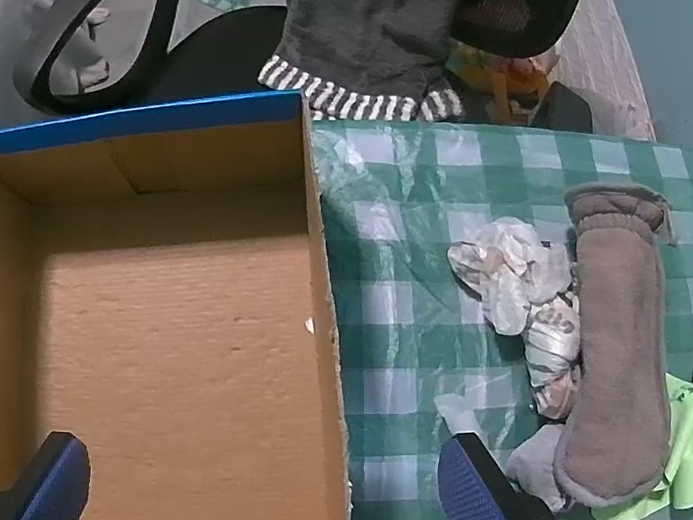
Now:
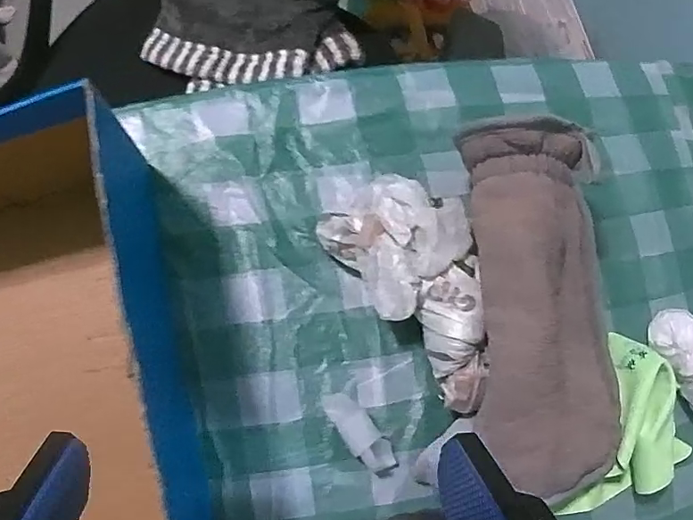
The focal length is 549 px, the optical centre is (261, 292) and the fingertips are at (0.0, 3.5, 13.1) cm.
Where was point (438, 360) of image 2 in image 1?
[538, 372]
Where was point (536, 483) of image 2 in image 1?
[605, 483]
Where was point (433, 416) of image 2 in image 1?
[523, 422]
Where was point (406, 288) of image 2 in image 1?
[519, 310]
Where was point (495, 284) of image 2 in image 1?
[595, 313]
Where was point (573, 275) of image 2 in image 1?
[647, 317]
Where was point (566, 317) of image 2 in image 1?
[640, 350]
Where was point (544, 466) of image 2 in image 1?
[613, 469]
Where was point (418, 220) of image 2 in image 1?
[535, 256]
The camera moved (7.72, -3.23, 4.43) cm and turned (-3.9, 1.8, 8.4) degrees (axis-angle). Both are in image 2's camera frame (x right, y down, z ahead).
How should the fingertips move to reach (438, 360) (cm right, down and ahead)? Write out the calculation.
Match in image 1: (538, 372)
Lens distortion: too large to triangulate
Depth ~ 27.9 cm
Right of the camera ~ 9.4 cm
Down from the camera ~ 3.6 cm
Offset = (right, down, depth) - fingertips = (9.4, 3.6, 27.9) - (0.0, 3.5, 13.1) = (9.4, 0.1, 14.8) cm
Would the fingertips close on that exact spot? no
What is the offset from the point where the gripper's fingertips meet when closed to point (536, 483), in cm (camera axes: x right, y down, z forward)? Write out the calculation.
Match in image 1: (605, 483)
Lens distortion: significant, but it mostly cancels in the depth
Corrected for the turn = (605, 483) rotated by (3.9, -1.8, -8.4) degrees = (596, 390)
Parallax in y = 390 - 483 = -93 px
Pixels from centre = 390 - 292 = 98 px
Depth = (focal length * move down - pixels from centre * move ahead) / parallax = (549 * (-3.23) - 98 * 4.43) / (-93) = (-1773.27 - 434.14) / (-93) = -2207.41 / (-93) = 23.7 cm
Right of the camera ~ 13.7 cm
Down from the camera ~ 9.5 cm
Offset = (right, down, depth) - fingertips = (13.7, 9.5, 23.7) - (0.0, 3.5, 13.1) = (13.7, 6.0, 10.6) cm
Would the fingertips close on that exact spot? no
